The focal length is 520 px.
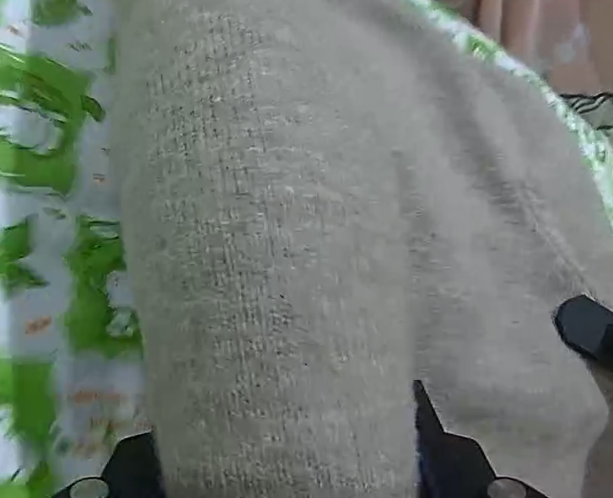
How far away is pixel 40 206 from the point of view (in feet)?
0.408

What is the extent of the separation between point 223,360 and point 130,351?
59mm

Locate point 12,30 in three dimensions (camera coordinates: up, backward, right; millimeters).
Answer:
(69, -134, -92)

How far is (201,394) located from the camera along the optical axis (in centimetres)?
7.9

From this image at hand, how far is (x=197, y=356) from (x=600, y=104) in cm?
58.2

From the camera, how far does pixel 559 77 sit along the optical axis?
463mm

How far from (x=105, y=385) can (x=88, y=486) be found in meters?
0.049

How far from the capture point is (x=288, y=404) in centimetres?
7.7

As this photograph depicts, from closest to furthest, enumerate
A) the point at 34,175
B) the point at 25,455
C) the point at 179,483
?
the point at 179,483 → the point at 25,455 → the point at 34,175

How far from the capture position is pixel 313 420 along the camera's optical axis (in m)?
0.077

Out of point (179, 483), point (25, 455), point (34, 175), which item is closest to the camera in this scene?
point (179, 483)

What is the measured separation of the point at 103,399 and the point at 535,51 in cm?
45.5

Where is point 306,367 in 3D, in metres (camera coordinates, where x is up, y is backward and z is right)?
(-0.019, -0.080, 0.000)

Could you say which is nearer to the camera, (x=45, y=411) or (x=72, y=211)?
(x=45, y=411)

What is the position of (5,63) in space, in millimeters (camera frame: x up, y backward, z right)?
(56, -129, -89)

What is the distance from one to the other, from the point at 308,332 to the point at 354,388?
0.040ft

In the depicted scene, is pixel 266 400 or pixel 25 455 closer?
pixel 266 400

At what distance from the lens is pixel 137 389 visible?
0.411 feet

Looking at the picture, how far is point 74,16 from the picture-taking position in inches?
6.02

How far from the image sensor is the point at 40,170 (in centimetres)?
12.8

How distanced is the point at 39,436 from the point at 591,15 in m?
0.518

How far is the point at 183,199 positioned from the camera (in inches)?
3.48
